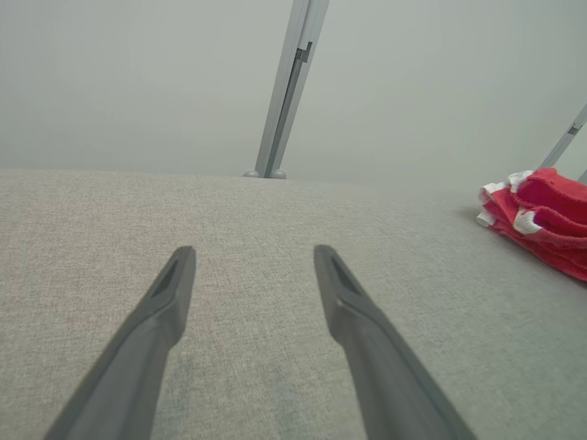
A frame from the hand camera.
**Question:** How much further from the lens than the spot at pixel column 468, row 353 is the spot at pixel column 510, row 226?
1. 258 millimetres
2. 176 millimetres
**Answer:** 2

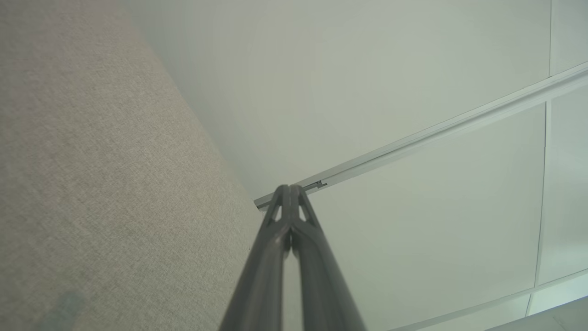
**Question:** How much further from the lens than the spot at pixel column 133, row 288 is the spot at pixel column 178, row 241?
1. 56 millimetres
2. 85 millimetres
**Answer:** 1

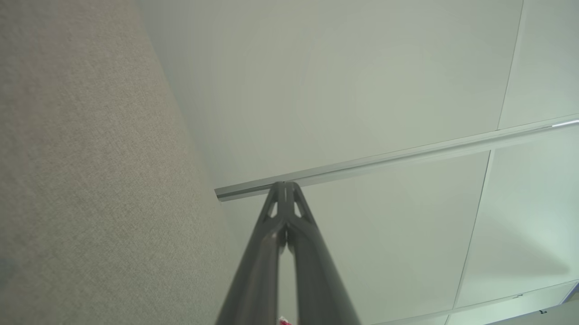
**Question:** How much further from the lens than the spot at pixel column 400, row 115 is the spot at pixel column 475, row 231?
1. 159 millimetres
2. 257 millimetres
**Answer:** 2

